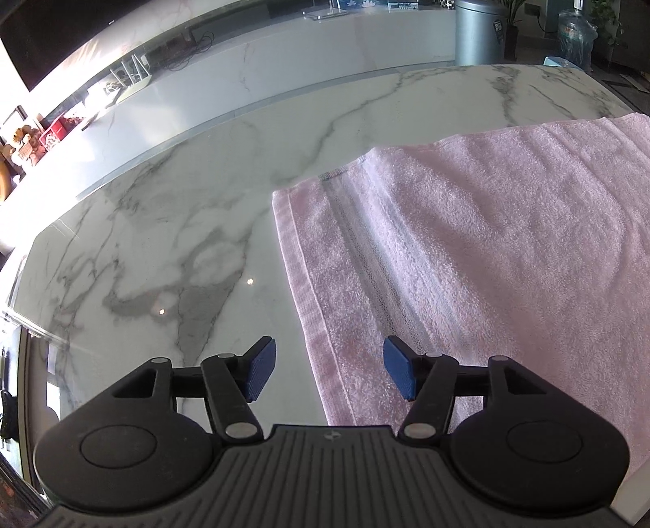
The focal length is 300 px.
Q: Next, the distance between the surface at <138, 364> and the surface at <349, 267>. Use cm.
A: 17.8 centimetres
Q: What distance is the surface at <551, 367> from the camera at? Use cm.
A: 14.1 centimetres
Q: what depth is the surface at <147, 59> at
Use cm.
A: 95.5 centimetres
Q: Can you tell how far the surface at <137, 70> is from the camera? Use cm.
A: 95.2 centimetres
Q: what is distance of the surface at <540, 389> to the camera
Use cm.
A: 6.9 centimetres
